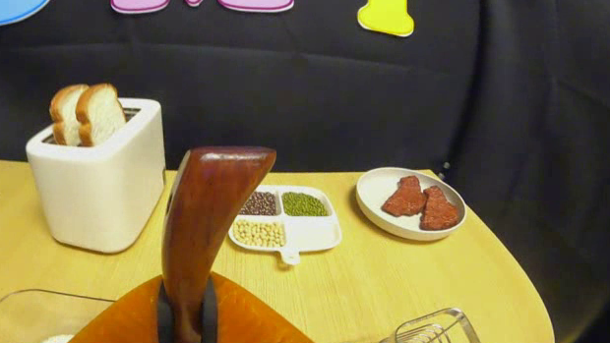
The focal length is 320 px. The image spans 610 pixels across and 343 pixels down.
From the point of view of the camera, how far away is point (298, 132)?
694mm

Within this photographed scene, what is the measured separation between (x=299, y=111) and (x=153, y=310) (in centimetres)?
60.8

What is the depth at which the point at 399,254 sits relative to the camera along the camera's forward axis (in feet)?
1.375

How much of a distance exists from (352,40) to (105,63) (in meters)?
0.521

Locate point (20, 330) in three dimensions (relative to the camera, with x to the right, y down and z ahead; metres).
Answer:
(-0.251, 0.204, 0.180)

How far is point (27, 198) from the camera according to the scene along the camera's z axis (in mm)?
364

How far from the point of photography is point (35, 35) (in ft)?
1.273

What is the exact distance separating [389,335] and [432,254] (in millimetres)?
165

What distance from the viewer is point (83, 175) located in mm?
261

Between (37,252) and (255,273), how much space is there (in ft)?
0.919

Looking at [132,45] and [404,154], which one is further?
[404,154]

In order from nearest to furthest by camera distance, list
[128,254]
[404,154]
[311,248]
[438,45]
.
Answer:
[128,254]
[311,248]
[438,45]
[404,154]

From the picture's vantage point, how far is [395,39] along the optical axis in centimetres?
66.6

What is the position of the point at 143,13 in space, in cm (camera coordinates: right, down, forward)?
(-27.8, -33.7, 45.9)

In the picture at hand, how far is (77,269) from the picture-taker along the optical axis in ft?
0.935

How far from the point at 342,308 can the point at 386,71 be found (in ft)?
1.905

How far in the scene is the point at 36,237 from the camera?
0.996 feet

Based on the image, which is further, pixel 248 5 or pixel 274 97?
pixel 274 97

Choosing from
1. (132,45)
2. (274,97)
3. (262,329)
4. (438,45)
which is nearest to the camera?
(262,329)

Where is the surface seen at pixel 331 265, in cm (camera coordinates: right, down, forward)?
(4.1, 13.4, 38.8)

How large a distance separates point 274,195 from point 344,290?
0.712 ft

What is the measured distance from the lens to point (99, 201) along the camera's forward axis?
11.17 inches

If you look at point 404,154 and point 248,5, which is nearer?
point 248,5
